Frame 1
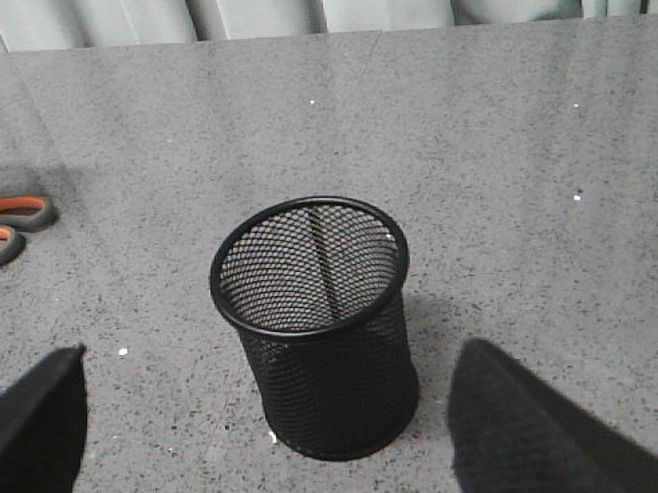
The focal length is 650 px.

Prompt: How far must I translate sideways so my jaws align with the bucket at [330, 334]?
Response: right 0.9 inches

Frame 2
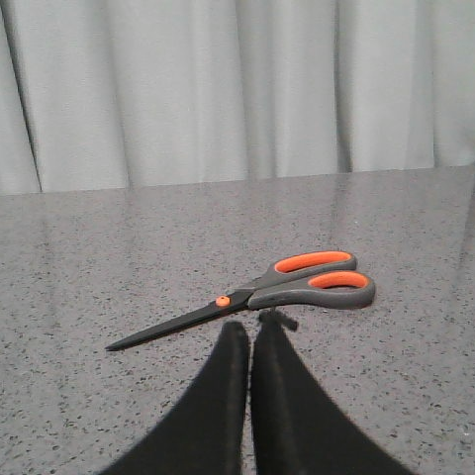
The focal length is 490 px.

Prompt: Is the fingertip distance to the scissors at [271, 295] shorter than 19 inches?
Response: yes

